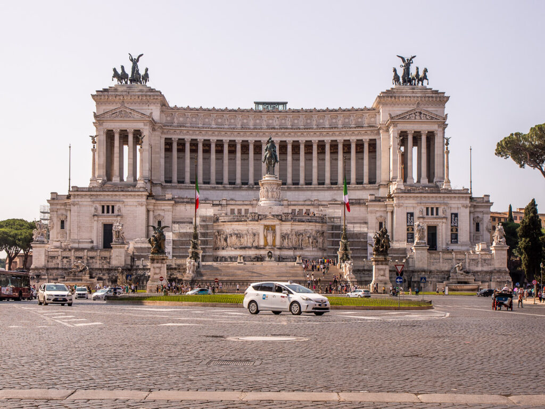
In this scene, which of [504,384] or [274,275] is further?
[274,275]

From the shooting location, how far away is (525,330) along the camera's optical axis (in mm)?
29844

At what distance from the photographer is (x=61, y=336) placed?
25.6m

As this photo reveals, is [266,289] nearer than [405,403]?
No

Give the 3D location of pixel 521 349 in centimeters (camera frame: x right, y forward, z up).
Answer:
(778, 2273, -451)

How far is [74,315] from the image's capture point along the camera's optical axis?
37906mm

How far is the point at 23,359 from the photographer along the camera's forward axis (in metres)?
19.4

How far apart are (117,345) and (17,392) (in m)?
8.20

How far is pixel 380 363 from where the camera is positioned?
62.6 feet

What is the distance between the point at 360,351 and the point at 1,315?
77.1 feet

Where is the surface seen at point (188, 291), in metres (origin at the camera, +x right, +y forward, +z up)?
(-8.20, 70.88, -8.46)

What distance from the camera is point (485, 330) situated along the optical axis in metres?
29.5

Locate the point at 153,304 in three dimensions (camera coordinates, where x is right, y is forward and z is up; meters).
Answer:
(-8.21, 50.06, -6.86)

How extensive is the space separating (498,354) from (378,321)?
13650 millimetres

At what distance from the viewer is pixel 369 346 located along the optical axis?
22.9 meters

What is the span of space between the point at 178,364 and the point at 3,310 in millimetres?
28106

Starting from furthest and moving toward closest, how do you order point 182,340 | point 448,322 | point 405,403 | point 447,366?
point 448,322
point 182,340
point 447,366
point 405,403

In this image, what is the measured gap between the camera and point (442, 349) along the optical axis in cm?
2239

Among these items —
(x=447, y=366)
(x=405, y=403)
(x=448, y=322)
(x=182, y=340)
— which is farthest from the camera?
(x=448, y=322)

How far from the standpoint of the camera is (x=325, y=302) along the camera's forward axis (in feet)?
126

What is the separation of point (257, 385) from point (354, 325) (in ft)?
54.3

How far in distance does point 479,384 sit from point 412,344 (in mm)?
7956

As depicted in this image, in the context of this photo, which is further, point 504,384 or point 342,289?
point 342,289
